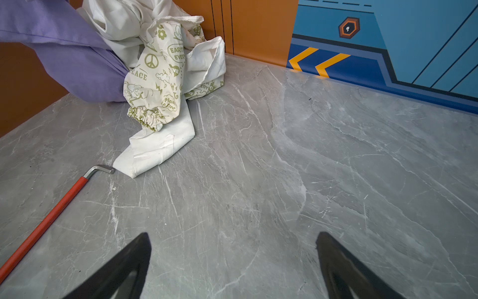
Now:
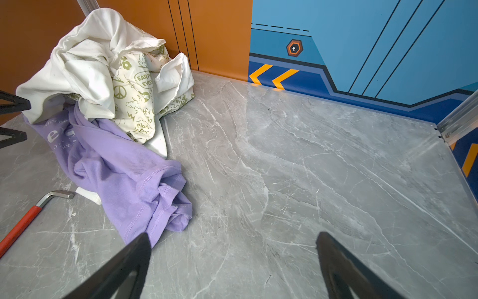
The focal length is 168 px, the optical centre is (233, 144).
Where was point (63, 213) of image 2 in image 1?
[105, 186]
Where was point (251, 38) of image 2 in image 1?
[297, 17]
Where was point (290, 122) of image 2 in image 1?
[335, 115]
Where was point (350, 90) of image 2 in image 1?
[415, 81]
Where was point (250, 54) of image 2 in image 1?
[293, 35]
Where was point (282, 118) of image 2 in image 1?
[325, 110]
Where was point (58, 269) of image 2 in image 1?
[100, 237]
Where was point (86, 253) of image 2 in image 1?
[124, 226]
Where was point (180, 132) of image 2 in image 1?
[213, 117]
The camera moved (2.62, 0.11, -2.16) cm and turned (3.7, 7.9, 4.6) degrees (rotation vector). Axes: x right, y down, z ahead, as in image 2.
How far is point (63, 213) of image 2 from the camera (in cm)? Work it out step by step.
In image 1: (105, 186)
Lens distortion: small
Corrected for the turn = (105, 186) rotated by (-3.7, -7.9, -4.6) degrees = (65, 217)
Shift in y = 217 - 213 = 4 px, too small to triangulate
Estimated depth: about 32.0 cm
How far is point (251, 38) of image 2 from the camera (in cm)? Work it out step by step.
In image 1: (297, 17)
Lens distortion: small, but non-square pixels can throw off triangulation
Estimated depth: about 51.3 cm
